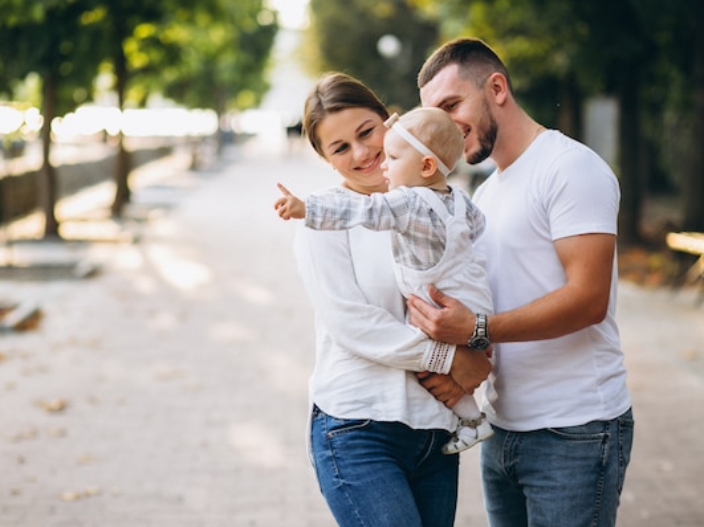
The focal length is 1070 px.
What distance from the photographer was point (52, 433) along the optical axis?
721cm

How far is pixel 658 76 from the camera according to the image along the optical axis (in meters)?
17.8

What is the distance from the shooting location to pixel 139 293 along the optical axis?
13.2 metres

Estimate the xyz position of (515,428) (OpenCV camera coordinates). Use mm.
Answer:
(439, 444, 2886)

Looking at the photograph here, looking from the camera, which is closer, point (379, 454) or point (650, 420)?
point (379, 454)

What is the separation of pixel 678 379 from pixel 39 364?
5.46 m

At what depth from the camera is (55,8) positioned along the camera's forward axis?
51.1 feet

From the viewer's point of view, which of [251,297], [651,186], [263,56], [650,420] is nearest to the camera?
[650,420]

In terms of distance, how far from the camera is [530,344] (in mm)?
2877

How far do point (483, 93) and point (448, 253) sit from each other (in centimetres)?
48

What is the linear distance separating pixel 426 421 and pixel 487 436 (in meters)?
0.19

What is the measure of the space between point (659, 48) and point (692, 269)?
3.58 m

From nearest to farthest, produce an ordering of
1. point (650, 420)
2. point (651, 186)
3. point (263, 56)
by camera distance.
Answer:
point (650, 420) < point (651, 186) < point (263, 56)

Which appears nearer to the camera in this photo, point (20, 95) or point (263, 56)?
point (20, 95)

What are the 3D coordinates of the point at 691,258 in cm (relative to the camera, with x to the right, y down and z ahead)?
(433, -6, 1370)

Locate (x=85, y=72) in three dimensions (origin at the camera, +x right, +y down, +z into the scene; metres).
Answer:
(-4.31, -3.10, 17.28)

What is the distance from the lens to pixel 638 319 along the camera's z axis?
1144 centimetres

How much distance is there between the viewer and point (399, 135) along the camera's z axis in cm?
262

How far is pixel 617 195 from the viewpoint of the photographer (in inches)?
110

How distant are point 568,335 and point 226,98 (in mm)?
54229

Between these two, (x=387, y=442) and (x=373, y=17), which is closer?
(x=387, y=442)

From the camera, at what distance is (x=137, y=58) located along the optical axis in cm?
2284

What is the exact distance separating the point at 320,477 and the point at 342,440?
14 centimetres
